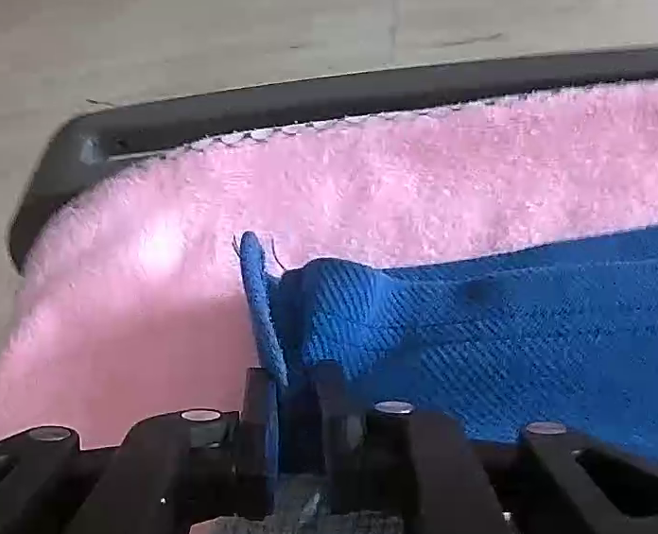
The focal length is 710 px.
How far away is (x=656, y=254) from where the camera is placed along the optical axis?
16.2cm

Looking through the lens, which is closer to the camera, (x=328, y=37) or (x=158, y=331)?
(x=158, y=331)

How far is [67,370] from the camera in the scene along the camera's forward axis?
187 millimetres

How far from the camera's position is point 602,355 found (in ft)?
0.466

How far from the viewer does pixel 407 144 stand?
205 millimetres

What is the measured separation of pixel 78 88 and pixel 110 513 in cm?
100.9

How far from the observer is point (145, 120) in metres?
0.248

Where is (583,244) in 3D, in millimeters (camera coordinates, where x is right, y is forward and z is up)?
(65, 171, 5)

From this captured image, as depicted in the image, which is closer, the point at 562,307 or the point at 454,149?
the point at 562,307

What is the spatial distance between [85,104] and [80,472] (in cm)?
95.4

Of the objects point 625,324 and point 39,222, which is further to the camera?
point 39,222

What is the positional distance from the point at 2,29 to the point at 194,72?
54.4 centimetres

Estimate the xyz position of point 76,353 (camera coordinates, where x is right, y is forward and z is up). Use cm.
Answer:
(-7.1, 18.9, -2.5)

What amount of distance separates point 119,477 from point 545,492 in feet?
0.175

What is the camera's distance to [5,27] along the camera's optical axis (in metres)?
1.185

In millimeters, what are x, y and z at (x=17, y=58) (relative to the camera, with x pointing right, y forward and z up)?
(-538, 1099, 357)

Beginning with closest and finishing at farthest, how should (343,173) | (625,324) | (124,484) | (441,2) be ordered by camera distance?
(124,484)
(625,324)
(343,173)
(441,2)

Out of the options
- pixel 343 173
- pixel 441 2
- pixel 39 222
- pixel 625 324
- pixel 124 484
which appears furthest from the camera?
pixel 441 2

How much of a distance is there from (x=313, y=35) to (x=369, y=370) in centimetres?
82.7

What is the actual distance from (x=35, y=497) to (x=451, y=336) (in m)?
0.095

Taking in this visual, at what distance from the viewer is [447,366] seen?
143mm

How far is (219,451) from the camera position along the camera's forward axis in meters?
0.103

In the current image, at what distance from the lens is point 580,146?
0.624ft
